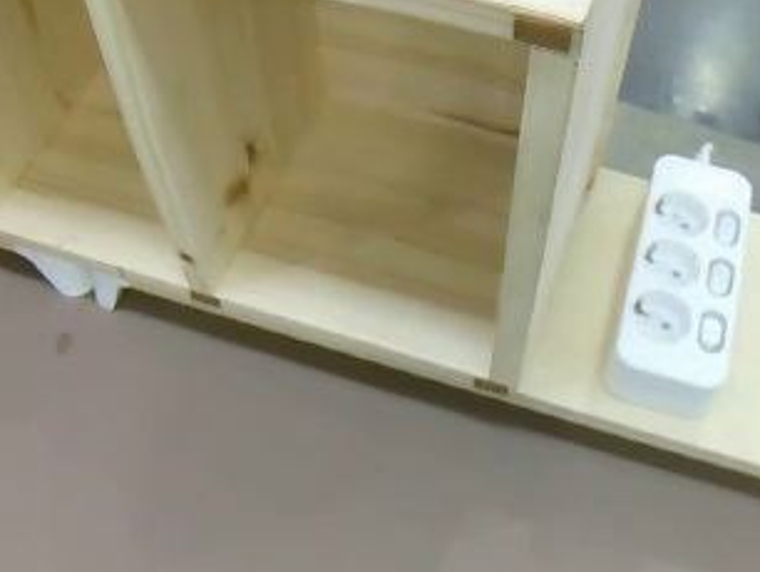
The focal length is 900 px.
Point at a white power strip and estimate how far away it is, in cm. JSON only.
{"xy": [681, 297], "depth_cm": 54.4}
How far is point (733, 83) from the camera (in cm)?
204.6
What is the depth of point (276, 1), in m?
0.49
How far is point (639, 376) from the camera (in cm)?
52.4
